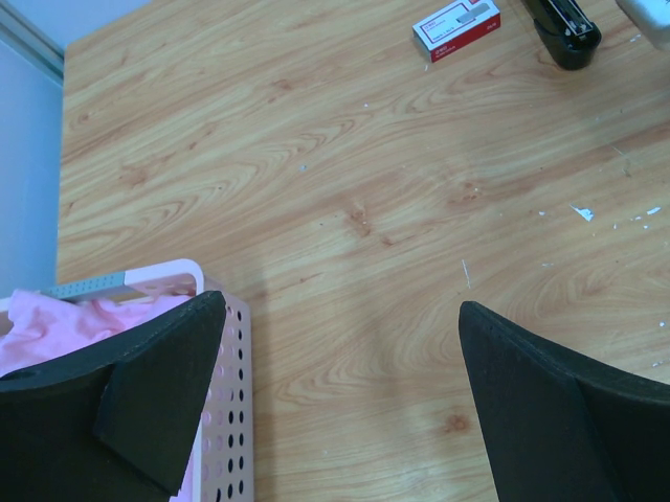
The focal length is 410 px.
Query: I'd like to know which is nearer the camera: the point at (81, 480) or the point at (164, 435).
A: the point at (164, 435)
B: the point at (81, 480)
Result: B
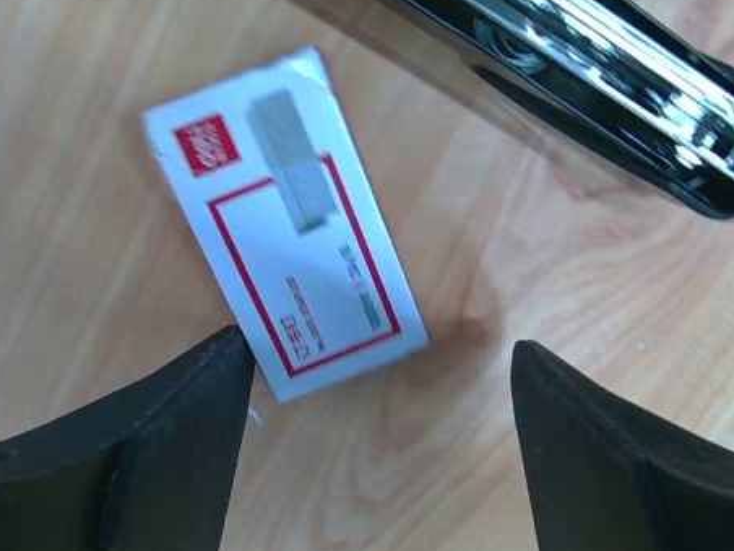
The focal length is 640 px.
Query: I'd like to know which is nearer the camera: the point at (538, 91) or the point at (77, 262).
A: the point at (538, 91)
B: the point at (77, 262)
Result: A
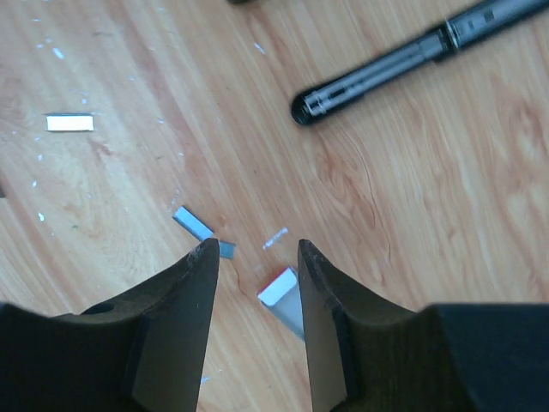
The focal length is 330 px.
Query: I'd like to know which is nearer the camera: the point at (195, 384) or the point at (452, 287).
A: the point at (195, 384)
B: the point at (452, 287)
Result: A
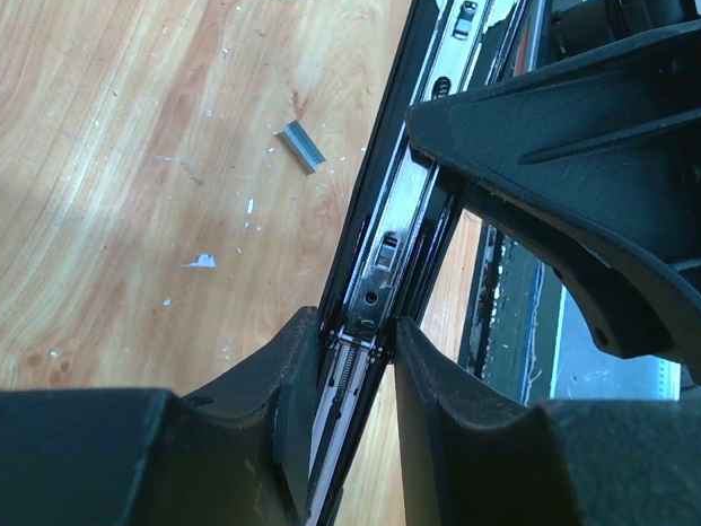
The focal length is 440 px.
Query: I'd like to know which is nearer the camera: the point at (167, 102) or the point at (299, 387).
A: the point at (299, 387)
B: the point at (167, 102)
Result: A
